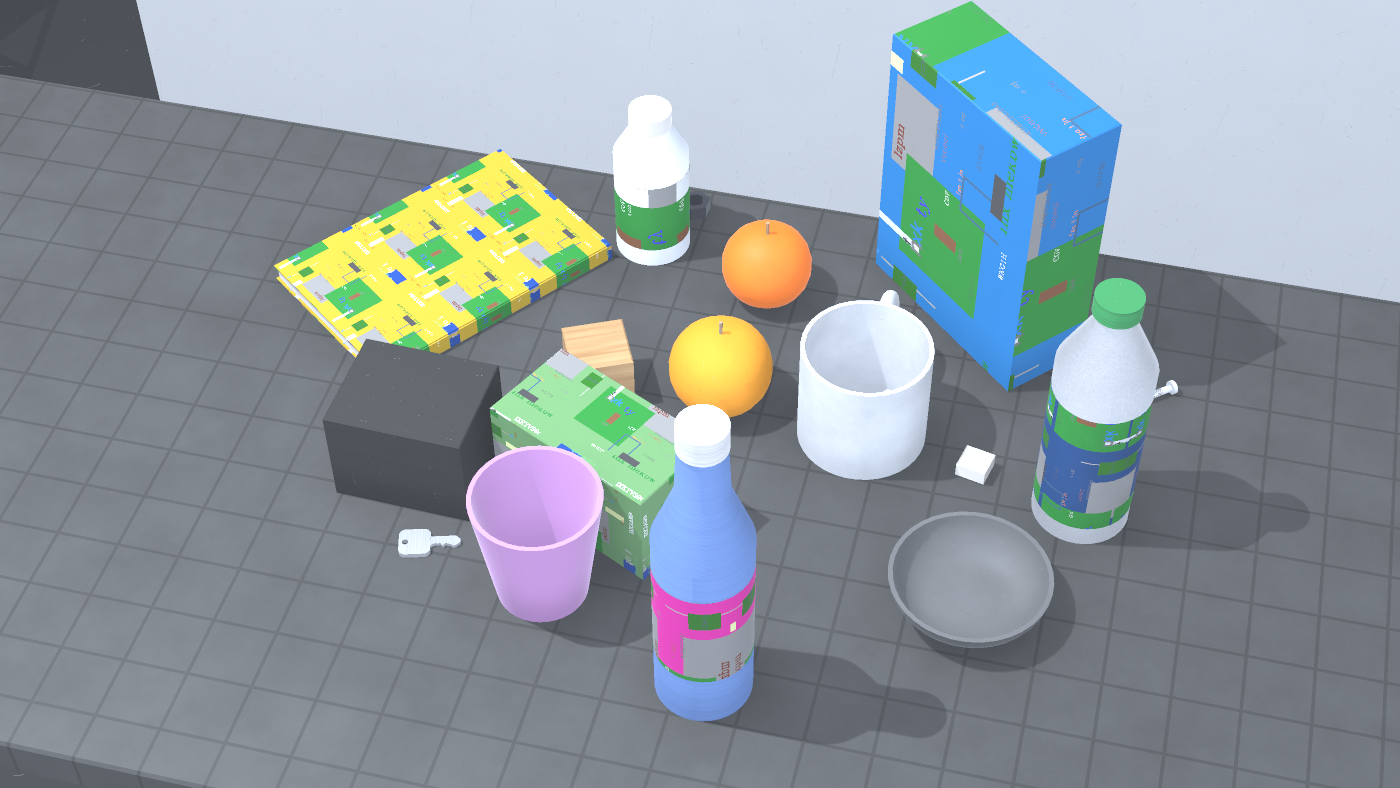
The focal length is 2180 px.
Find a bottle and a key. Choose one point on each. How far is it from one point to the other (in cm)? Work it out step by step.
Bottle: at (651, 185), depth: about 151.3 cm
Key: at (422, 542), depth: about 139.2 cm
Difference in the image plane: about 27.9 cm
Depth difference = 151.3 - 139.2 = 12.1 cm
Straight-line distance = sqrt(difference in the image plane^2 + depth difference^2) = sqrt(27.9^2 + 12.1^2) = 30.4 cm
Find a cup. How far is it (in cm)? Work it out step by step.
Pixel: (537, 515)
Opposite edges: (515, 615), (543, 446)
Span in the image = sqrt((543 - 515)^2 + (615 - 446)^2) = 171 px
Actual span: about 10.6 cm
Distance = focal length * actual span / span in the image = 2180 * 10.6 / 171 = 135.1 cm
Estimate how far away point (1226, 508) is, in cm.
141.3
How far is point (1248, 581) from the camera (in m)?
1.37
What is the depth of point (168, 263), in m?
1.57
